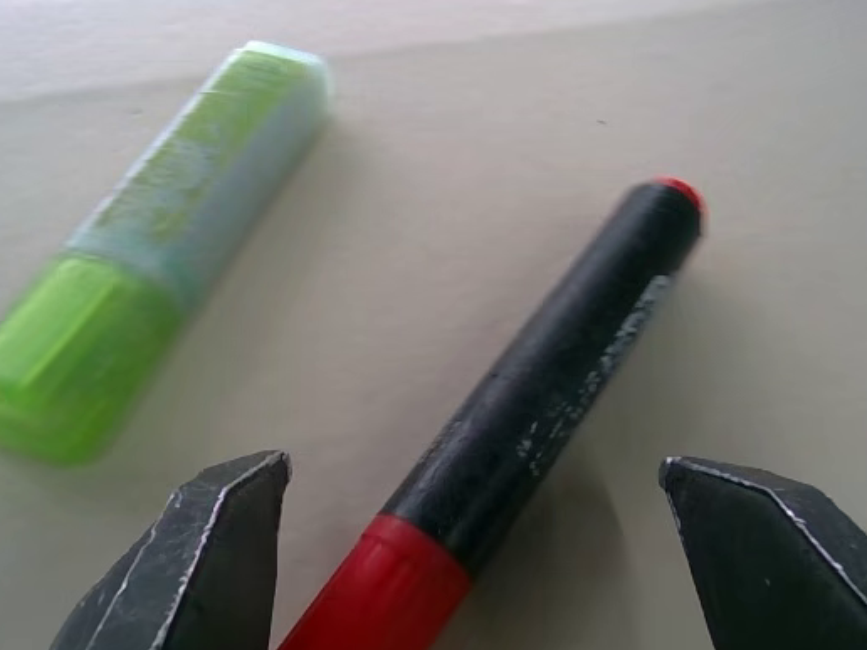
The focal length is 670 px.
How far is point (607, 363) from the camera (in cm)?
11.8
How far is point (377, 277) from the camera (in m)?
0.139
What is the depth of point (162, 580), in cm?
6.3
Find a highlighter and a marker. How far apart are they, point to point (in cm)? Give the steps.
Highlighter: at (133, 252), depth ≈ 12.1 cm
Marker: at (494, 454), depth ≈ 10.6 cm
Gap in the image plane ≈ 7.4 cm
Depth gap = 12.1 - 10.6 = 1.5 cm
Total distance = sqrt(gap in the image plane^2 + depth gap^2) = sqrt(7.4^2 + 1.5^2) = 7.6 cm
